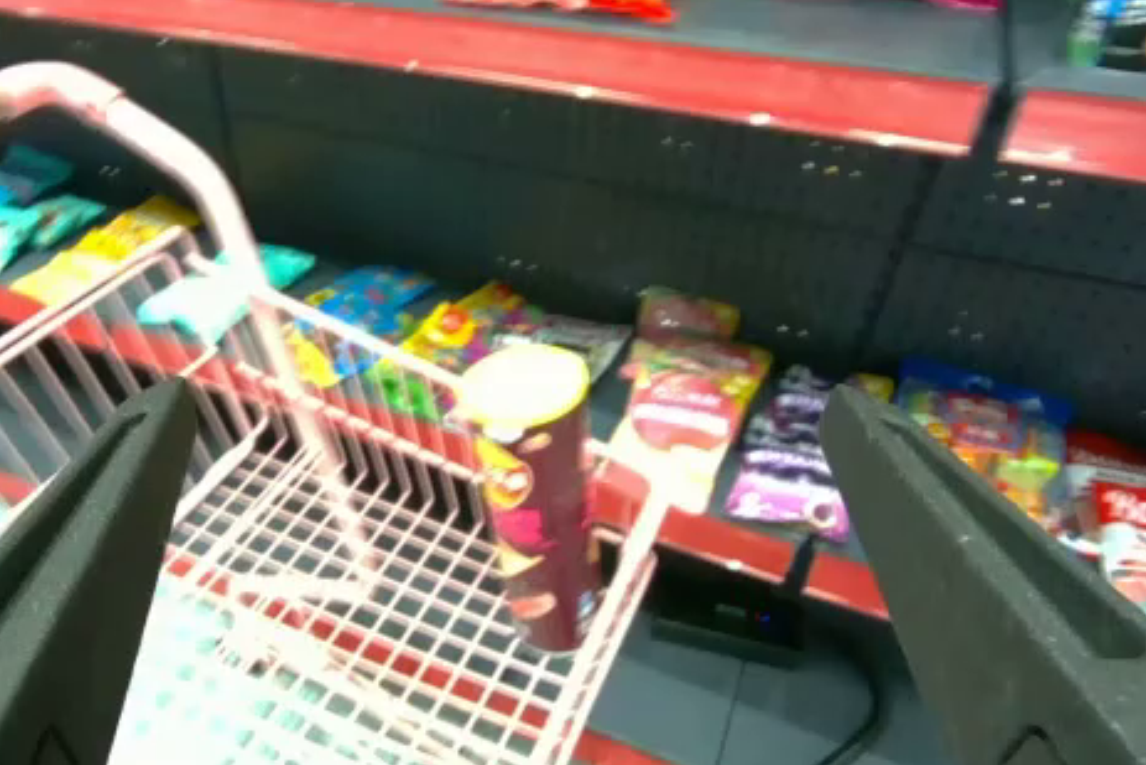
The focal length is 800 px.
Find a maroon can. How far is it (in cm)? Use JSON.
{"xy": [528, 384], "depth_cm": 44.4}
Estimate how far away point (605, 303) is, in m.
1.03
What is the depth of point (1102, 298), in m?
0.78
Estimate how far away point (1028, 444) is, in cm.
79.8
